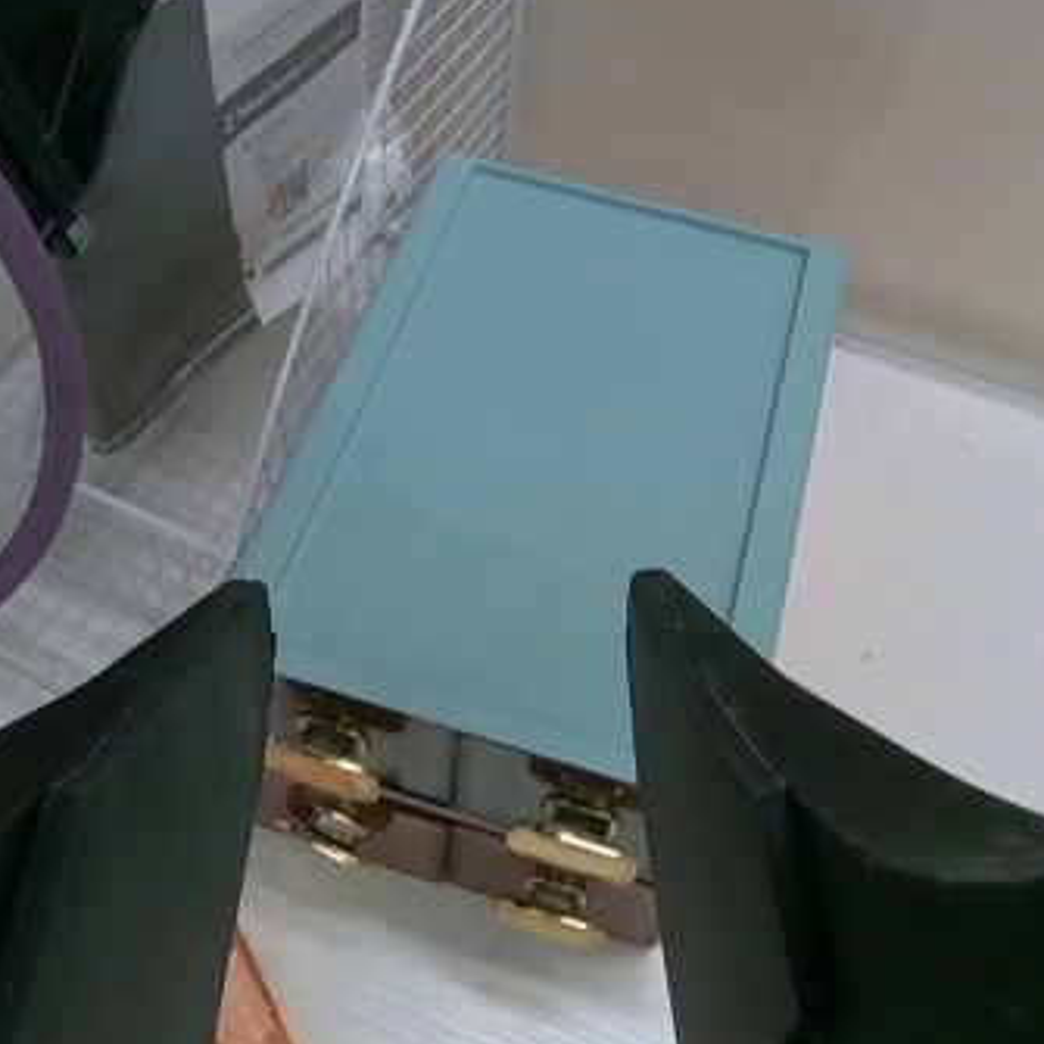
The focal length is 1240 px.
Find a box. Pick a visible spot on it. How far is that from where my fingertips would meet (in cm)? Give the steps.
Where the fingertips would meet: at (448, 602), depth ≈ 14.9 cm
Box: at (571, 400), depth ≈ 41.9 cm
Ahead = object depth - fingertip depth = 41.9 - 14.9 = 27.0 cm
Right of the fingertips ≈ 3.2 cm
Down from the fingertips ≈ -3.3 cm
Distance = sqrt(ahead^2 + right^2 + down^2) = sqrt(27.0^2 + 3.2^2 + (-3.3)^2) = 27.4 cm
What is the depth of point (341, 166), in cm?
49.7
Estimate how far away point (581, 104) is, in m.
0.623
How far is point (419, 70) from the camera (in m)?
0.488
